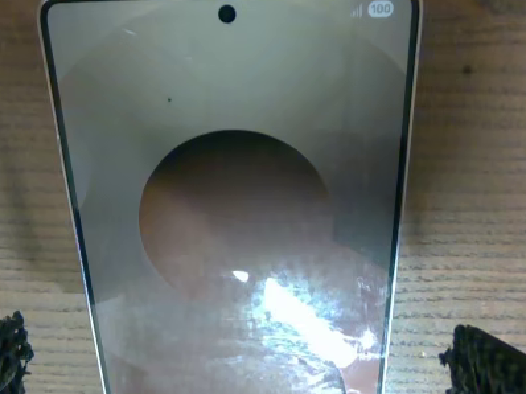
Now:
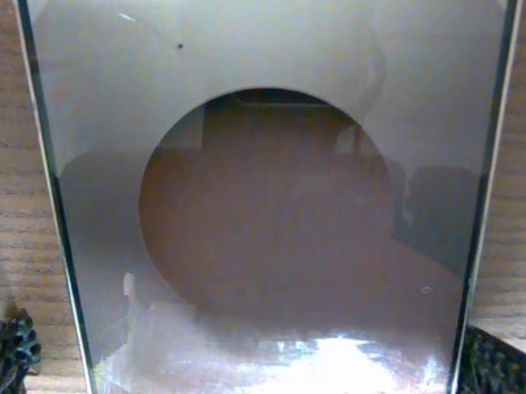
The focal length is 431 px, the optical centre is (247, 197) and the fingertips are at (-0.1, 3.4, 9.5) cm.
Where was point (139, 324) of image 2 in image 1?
[140, 310]
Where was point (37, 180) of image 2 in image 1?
[62, 196]
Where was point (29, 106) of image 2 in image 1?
[57, 140]
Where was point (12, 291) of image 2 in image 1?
[36, 285]
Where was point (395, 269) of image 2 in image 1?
[337, 264]
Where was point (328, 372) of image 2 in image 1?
[287, 345]
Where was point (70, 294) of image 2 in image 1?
[85, 286]
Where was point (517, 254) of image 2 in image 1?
[436, 251]
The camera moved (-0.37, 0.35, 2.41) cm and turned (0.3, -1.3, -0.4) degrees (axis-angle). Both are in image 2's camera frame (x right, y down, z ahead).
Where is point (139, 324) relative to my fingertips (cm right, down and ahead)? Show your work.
Same point in image 1: (140, 310)
Lens distortion: small
Without the rotation = (140, 310) rotated by (-0.3, 1.3, 0.4) degrees = (149, 311)
Parallax in y = 311 − 324 = -13 px
Pixels from centre = 311 − 197 = 114 px
Depth = (focal length × move down − pixels from centre × move ahead) / parallax = (431 × 0.35 − 114 × 2.41) / (-13) = (150.85 − 274.74) / (-13) = -123.89 / (-13) = 9.5 cm
Right of the camera = (x − centre x) × depth / focal length = (139 − 247) × 9.5 / 431 = -2.4 cm
Down from the camera = (y − centre y) × depth / focal length = (324 − 197) × 9.5 / 431 = 2.8 cm
From the fingertips = (right, down, depth) − fingertips = (-2.4, 2.8, 9.5) − (-0.1, 3.4, 9.5) = (-2.3, -0.6, 0.0) cm
Between the fingers? maybe
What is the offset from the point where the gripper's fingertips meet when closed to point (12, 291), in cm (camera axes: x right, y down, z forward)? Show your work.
Same point in image 1: (36, 285)
Lens distortion: small
Without the rotation = (36, 285) rotated by (-0.3, 1.3, 0.4) degrees = (47, 285)
Parallax in x = 47 − 12 = 35 px
Pixels from centre = 47 − 247 = -200 px
Depth = (focal length × move right − pixels from centre × move ahead) / parallax = (431 × (-0.37) − (-200) × 2.41) / 35 = (-159.47 − (-482)) / 35 = 322.53 / 35 = 9.2 cm
Right of the camera = (x − centre x) × depth / focal length = (12 − 247) × 9.2 / 431 = -5.0 cm
Down from the camera = (y − centre y) × depth / focal length = (291 − 197) × 9.2 / 431 = 2.0 cm
From the fingertips = (right, down, depth) − fingertips = (-5.0, 2.0, 9.2) − (-0.1, 3.4, 9.5) = (-4.9, -1.4, -0.3) cm
Between the fingers? maybe
